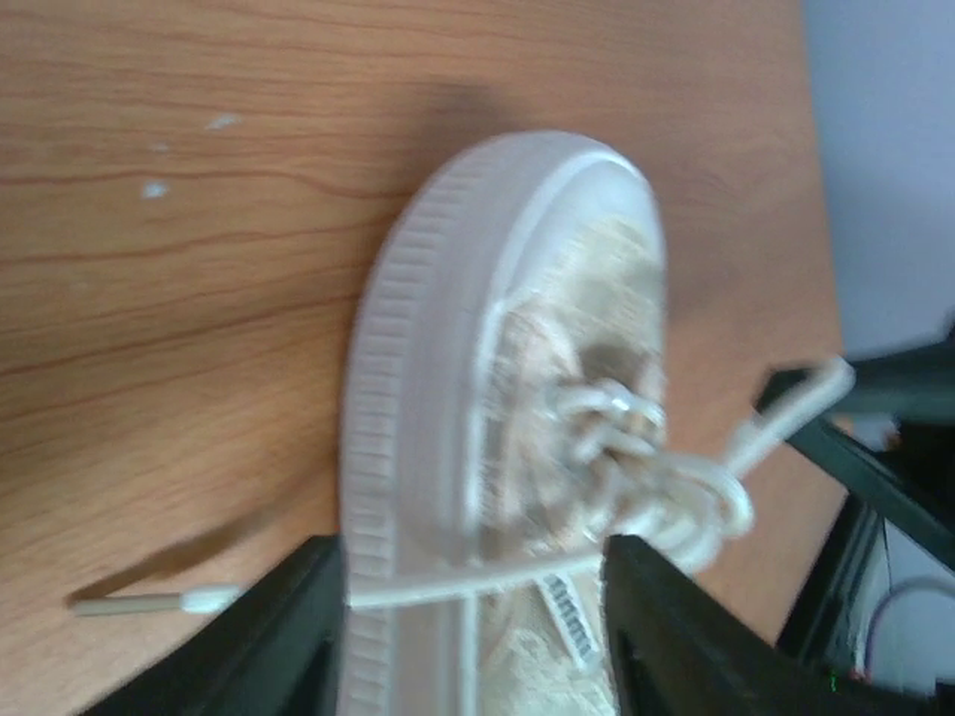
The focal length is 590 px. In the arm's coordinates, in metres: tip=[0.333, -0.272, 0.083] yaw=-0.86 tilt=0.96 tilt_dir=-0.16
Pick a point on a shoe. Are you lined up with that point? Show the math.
Shoe: pixel (505, 421)
Going straight down, the gripper lands at: (270, 525)
Offset right in the picture ≈ 0.034 m
Offset up in the picture ≈ 0.025 m
Picture right, in the arm's axes = (cos(yaw), sin(yaw)) = (cos(-0.86), sin(-0.86)) = (0.652, -0.758)
Picture up, in the arm's axes = (-sin(yaw), cos(yaw)) = (0.758, 0.652)
Move = offset right * picture right + offset up * picture up = 0.034 * (0.652, -0.758) + 0.025 * (0.758, 0.652) = (0.041, -0.009) m
New position = tip + move = (0.333, -0.272) + (0.041, -0.009) = (0.374, -0.281) m
Distance to move = sqrt(0.041^2 + (-0.009)^2) = 0.042 m
Lined up (within 0.02 m)? 0.042 >= 0.02, so no
